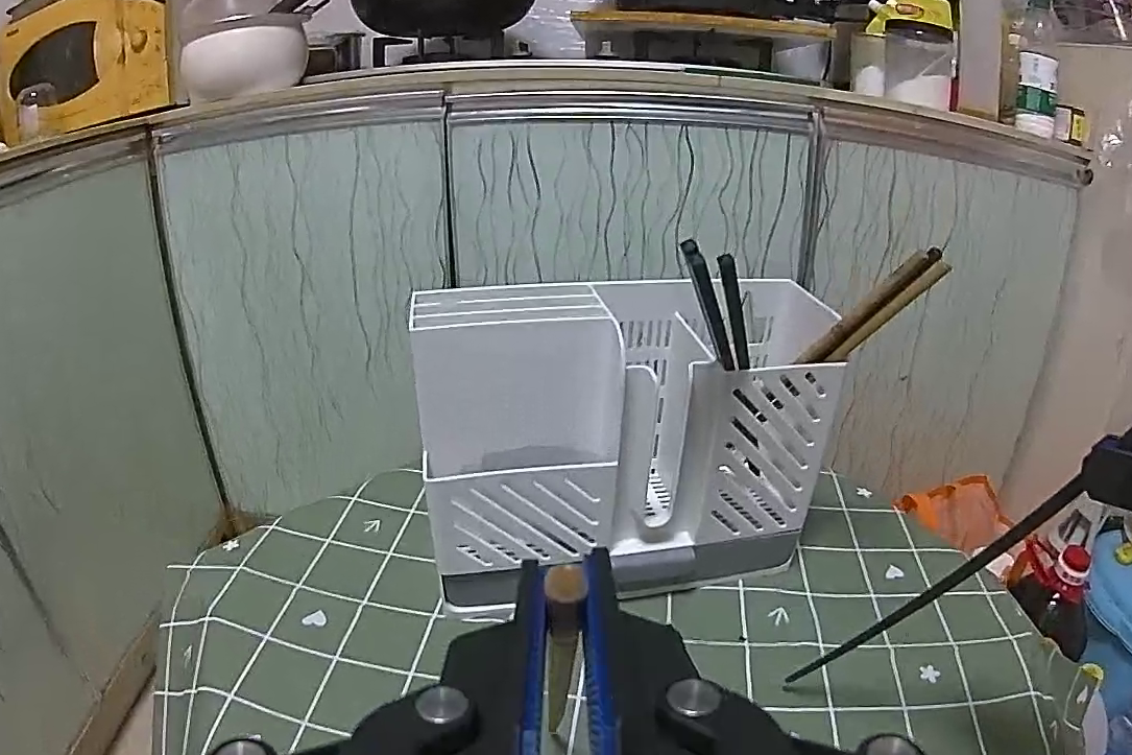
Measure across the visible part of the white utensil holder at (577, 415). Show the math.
Real size ≈ 24.2 cm
Opposite edges: (425, 452), (838, 414)
Size in pixels = √((838 − 425)² + (452 − 414)²) = 415 px
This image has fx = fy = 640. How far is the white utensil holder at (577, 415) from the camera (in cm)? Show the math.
Distance = focal length × real size / size in pixels = 640 × 24.2 / 415 = 37.3 cm
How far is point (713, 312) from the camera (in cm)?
28.7
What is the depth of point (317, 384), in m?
0.911
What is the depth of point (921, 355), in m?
0.796
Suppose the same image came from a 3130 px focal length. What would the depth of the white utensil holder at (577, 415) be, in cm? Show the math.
Distance = focal length × real size / size in pixels = 3130 × 24.2 / 415 = 182.5 cm
